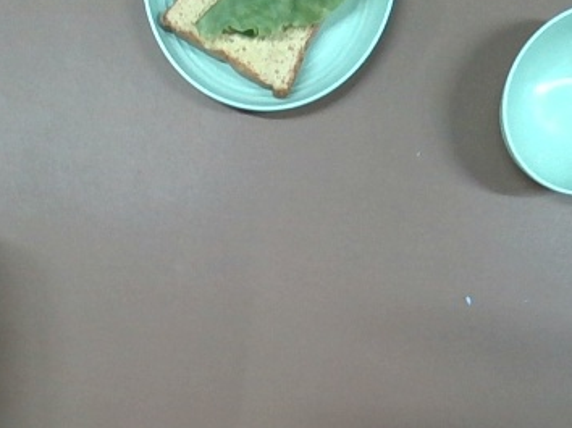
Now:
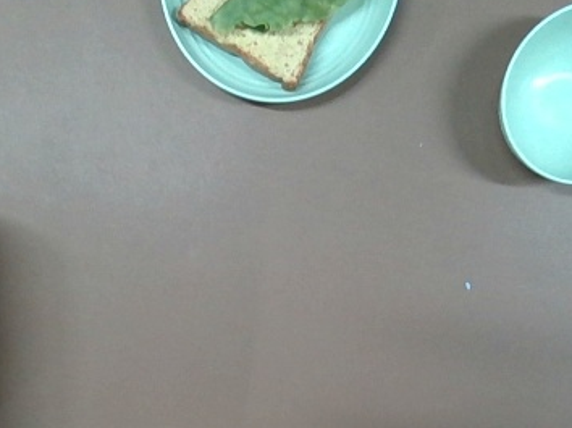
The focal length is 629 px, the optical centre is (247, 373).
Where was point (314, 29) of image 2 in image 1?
[305, 34]
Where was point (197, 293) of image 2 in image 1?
[186, 309]
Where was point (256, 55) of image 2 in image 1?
[244, 62]
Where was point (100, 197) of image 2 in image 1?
[84, 210]
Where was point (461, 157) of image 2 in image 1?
[460, 167]
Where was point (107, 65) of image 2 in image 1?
[89, 72]
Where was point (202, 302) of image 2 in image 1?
[191, 319]
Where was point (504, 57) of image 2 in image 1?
[505, 62]
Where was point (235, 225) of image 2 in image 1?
[224, 238]
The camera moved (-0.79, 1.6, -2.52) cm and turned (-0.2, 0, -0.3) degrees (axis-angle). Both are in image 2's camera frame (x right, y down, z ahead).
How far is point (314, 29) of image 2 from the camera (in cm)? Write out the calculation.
Match in image 1: (305, 34)
Lens distortion: small
With the camera's turn undone = (305, 34) rotated by (0.2, 0, 0.3) degrees = (307, 31)
Parallax in x = 307 - 314 = -7 px, too small to triangulate
Depth by eye ≈ 52.2 cm
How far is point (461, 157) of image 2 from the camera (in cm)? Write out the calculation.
Match in image 1: (460, 167)
Lens distortion: small
With the camera's turn undone = (460, 167) rotated by (0.2, 0, 0.3) degrees = (461, 166)
Parallax in y = 166 - 157 = 9 px, too small to triangulate
Depth by eye ≈ 55.1 cm
